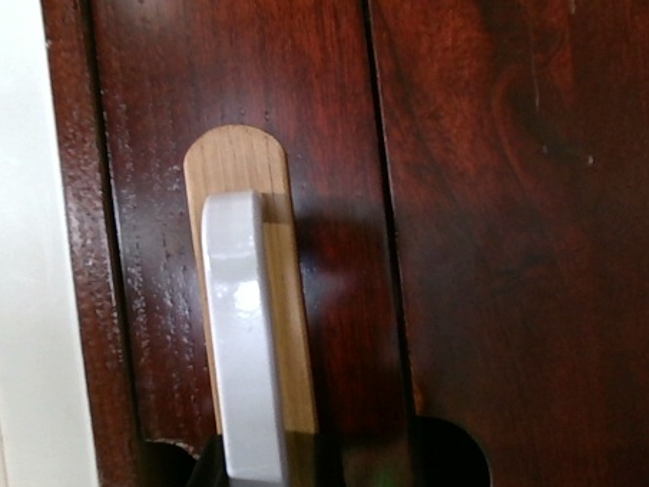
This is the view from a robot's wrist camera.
### The spot at pixel (383, 353) to the handle located at (247, 380), how far, in cm? Digits only.
4.7

### I'd like to know the distance between the spot at pixel (645, 65) and the spot at pixel (537, 241). In cm, please. Digits only.
5.8

### From the camera's point of view, which is nearer: the handle located at (247, 380) or the spot at pixel (645, 65)?
handle located at (247, 380)

### Camera-to-spot at pixel (172, 269) range, in cm? Digits only.
16.5

### What depth does the camera see the spot at pixel (29, 202) at, in cm? Digits only.
16.4

### How far is the spot at pixel (96, 129) from where the picture was taken, in cm? Digits only.
16.2

